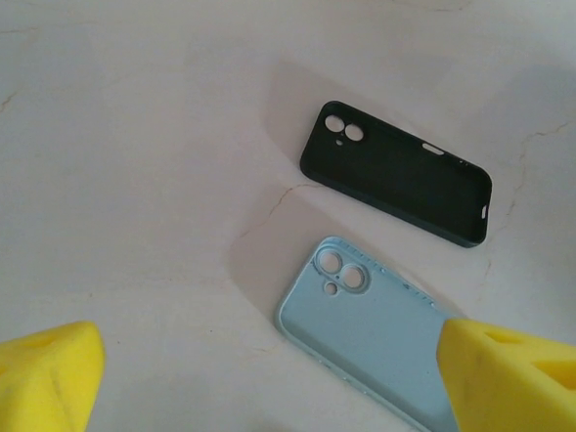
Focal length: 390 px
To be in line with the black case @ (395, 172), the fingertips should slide 10.0cm right.
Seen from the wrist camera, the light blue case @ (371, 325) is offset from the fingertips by 6.6cm right.
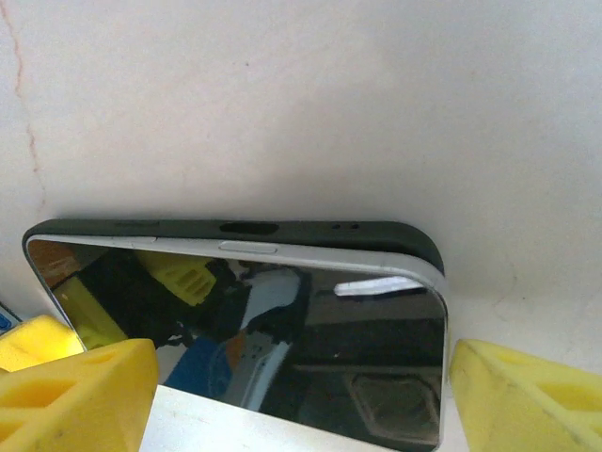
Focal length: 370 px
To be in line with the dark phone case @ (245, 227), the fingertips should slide 1.8cm left.
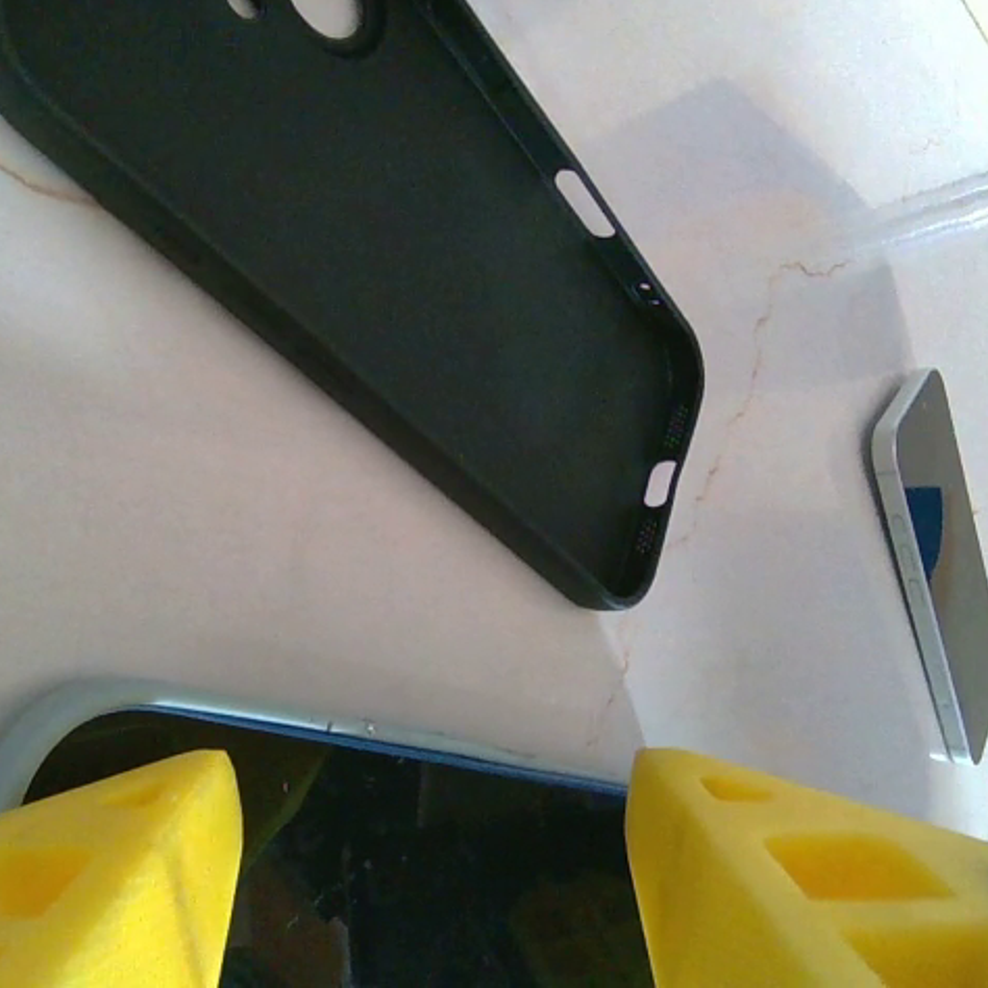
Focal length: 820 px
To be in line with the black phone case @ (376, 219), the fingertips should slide 0.9cm left.
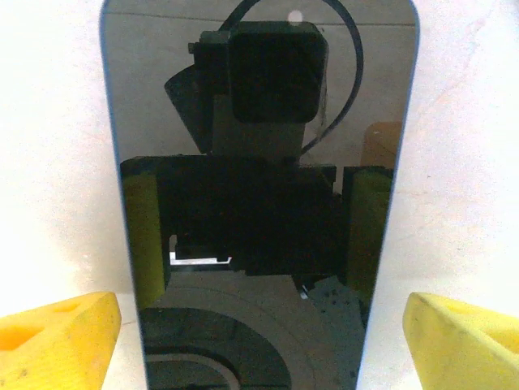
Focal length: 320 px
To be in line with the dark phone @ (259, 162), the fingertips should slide 0.1cm left.
